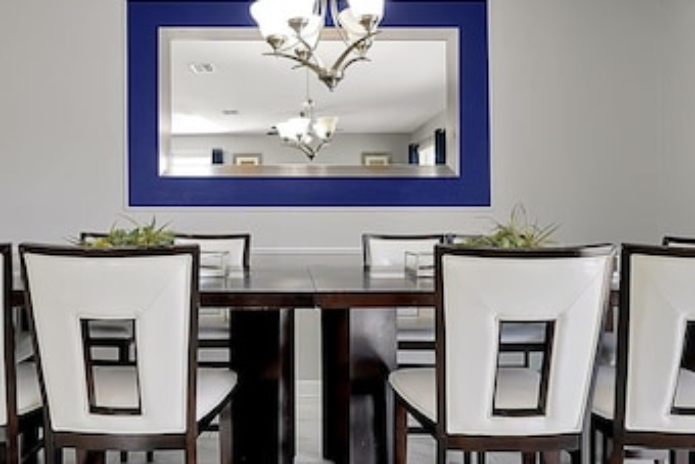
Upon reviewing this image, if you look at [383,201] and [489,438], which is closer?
[489,438]

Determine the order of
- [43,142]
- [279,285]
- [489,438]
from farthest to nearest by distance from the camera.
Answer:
[43,142]
[279,285]
[489,438]

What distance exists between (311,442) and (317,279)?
133 cm

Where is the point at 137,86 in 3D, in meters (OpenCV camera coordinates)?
(-1.22, -0.85, 4.03)

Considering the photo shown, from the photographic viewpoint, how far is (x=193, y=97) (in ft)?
13.4

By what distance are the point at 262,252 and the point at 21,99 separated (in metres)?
1.67

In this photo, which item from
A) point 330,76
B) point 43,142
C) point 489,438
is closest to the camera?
point 489,438

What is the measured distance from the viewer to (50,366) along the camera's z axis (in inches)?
63.2

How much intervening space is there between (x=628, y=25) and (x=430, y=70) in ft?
3.87

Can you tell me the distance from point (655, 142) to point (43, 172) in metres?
3.58

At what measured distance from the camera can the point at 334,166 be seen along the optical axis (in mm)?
4142

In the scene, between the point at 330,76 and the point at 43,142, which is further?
the point at 43,142

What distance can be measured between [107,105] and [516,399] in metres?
3.07

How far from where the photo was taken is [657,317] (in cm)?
172

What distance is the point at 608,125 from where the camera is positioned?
4322 millimetres

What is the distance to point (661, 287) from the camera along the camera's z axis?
1.70m

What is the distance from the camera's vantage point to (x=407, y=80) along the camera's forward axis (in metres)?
4.19

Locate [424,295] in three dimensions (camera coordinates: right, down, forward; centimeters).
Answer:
(19, 16, 181)

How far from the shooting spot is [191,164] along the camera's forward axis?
4078 millimetres

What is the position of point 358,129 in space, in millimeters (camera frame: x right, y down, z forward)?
(56, -594, 4145)

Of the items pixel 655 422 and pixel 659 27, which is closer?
pixel 655 422

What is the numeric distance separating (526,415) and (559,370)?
0.13 metres

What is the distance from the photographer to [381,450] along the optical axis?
6.79ft
